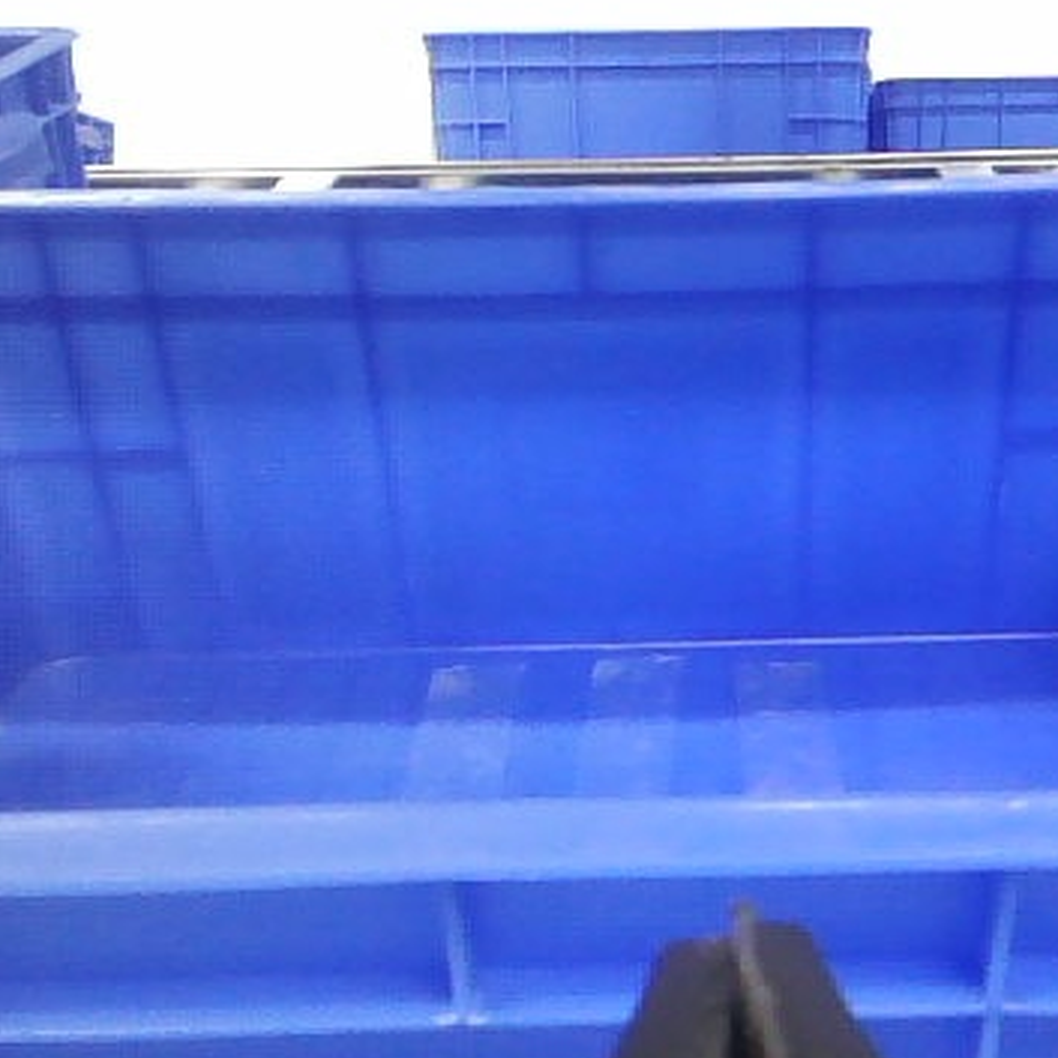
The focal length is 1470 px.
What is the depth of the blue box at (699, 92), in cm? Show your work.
Actual span ≈ 39.6 cm
Edge pixels: (433, 97), (868, 90)
Apparent span = sqrt((868 - 433)^2 + (97 - 90)^2) = 435 px
Depth = focal length * actual span / apparent span = 1470 * 39.6 / 435 = 133.8 cm
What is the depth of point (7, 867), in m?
0.174
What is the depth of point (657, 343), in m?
0.464
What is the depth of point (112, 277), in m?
0.451
